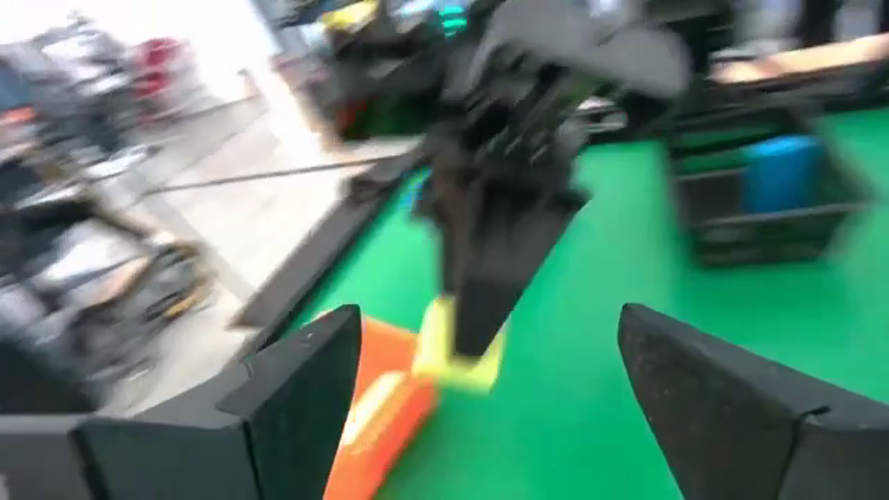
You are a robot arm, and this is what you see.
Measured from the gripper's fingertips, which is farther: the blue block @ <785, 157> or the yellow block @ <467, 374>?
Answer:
the blue block
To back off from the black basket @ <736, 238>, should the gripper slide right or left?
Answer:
left
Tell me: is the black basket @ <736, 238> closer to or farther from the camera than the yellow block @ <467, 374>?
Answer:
farther
